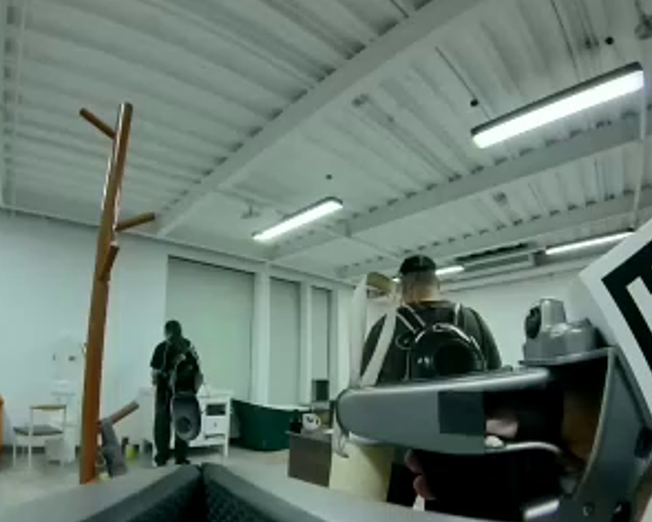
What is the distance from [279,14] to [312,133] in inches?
61.86

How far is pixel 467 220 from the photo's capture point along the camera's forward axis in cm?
637.9

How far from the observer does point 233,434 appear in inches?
217.55

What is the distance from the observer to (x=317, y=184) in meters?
4.96

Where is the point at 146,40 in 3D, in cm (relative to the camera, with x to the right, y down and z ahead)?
(-129.9, -187.8, 225.4)

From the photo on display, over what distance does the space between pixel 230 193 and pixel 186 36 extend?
2.62 m

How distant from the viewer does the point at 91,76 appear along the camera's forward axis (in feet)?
7.80

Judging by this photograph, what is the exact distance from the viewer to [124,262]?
194.13 inches

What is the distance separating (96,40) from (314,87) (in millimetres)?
2002

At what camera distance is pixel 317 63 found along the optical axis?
2.92 metres

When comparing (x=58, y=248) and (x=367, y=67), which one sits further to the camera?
(x=58, y=248)

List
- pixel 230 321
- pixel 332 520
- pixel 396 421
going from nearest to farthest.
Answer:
pixel 332 520
pixel 396 421
pixel 230 321

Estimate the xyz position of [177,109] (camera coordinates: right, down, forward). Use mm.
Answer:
(-1414, -1621, 3105)

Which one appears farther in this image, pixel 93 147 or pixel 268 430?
pixel 268 430

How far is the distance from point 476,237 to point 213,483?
7.70m

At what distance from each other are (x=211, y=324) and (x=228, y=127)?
392.7 centimetres

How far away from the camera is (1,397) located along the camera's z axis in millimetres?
2731

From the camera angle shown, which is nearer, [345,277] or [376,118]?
[376,118]

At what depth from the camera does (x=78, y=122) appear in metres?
2.86

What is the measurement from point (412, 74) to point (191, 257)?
474.5 centimetres

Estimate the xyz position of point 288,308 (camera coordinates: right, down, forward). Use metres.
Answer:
(-0.802, 1.048, 7.409)

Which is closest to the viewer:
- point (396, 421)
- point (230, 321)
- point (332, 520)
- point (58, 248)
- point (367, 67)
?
point (332, 520)

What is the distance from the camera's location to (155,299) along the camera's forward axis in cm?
518.8
